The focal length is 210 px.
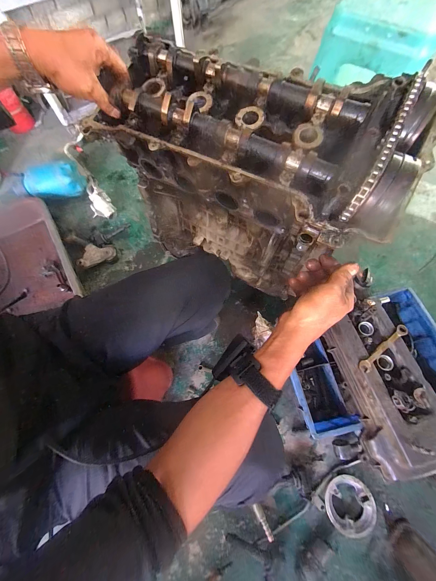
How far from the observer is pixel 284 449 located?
60.8cm

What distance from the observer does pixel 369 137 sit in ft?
0.837

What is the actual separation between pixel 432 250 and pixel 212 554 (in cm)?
118.5

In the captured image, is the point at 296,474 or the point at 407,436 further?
the point at 296,474

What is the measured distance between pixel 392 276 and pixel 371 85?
728 mm

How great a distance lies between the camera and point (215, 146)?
303 millimetres

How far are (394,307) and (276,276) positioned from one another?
432 millimetres

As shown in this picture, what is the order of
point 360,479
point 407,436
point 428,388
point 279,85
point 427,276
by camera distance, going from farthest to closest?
point 427,276
point 360,479
point 428,388
point 407,436
point 279,85

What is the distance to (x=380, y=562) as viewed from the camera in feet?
1.617

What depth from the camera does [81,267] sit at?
0.780m

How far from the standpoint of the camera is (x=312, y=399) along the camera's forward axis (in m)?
0.623

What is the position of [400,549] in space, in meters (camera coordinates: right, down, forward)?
(0.409, 0.582, 0.483)

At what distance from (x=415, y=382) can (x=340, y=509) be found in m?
0.361

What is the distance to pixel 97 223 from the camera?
88.5 centimetres

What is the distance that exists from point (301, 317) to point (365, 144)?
21.9cm

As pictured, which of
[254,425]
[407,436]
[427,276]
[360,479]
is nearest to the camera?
[254,425]

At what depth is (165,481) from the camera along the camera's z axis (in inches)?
8.15

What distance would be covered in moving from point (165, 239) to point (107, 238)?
13.20 inches

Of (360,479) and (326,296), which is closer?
(326,296)

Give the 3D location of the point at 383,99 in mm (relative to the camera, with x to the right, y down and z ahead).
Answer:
(199, -229, 257)

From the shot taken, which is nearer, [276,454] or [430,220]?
[276,454]

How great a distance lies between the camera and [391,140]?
22.5cm

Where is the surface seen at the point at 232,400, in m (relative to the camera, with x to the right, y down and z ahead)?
(0.016, 0.123, 0.240)
